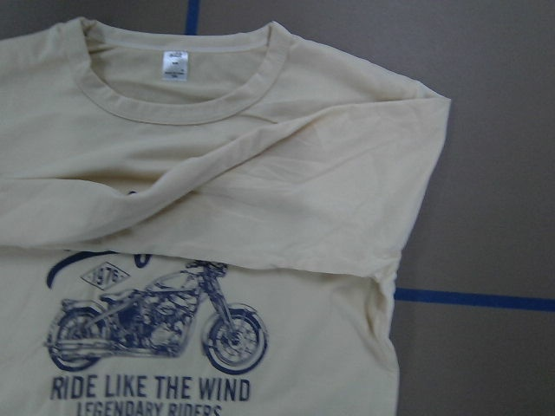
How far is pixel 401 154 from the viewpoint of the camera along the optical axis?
0.331 meters

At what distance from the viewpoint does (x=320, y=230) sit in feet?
1.053

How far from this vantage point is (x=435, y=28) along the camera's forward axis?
0.352 meters

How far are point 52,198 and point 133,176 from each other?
6.5 centimetres

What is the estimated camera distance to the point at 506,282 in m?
0.327

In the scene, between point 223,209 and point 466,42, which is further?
point 466,42

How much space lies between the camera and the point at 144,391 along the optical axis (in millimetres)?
312

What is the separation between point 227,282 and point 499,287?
22.1 cm

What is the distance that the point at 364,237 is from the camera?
0.316m

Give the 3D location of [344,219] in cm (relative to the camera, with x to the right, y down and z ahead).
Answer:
(5.3, 1.0, 32.2)

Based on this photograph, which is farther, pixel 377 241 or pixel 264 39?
pixel 264 39

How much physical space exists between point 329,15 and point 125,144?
0.208 m

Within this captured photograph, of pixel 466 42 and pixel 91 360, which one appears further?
pixel 466 42

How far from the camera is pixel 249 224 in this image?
0.324 m

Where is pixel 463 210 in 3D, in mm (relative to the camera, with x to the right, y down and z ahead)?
(154, 3, 334)

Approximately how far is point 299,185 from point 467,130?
0.152 meters

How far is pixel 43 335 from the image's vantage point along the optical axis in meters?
0.316

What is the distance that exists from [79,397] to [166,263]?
0.122m

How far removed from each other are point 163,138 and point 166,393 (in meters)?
0.205

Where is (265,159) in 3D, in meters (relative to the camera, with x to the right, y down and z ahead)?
(-0.011, -0.040, 0.333)

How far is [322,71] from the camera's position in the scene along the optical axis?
1.123 feet
